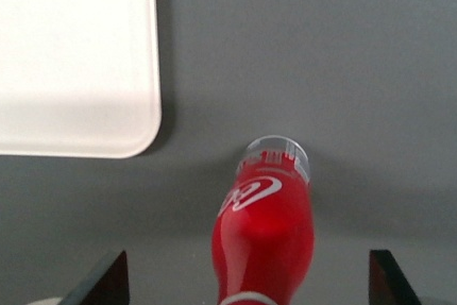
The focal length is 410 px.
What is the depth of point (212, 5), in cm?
28.6
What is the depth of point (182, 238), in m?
0.329
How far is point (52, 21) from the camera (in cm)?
29.3
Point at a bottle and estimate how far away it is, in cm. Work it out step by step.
Position in the image: (263, 234)
Endpoints: (213, 251), (311, 258)
Apparent span = sqrt((311 - 213)^2 + (258 - 251)^2) = 98 px
True span ≈ 4.5 cm
Distance = focal length * true span / apparent span = 410 * 4.5 / 98 = 18.8 cm
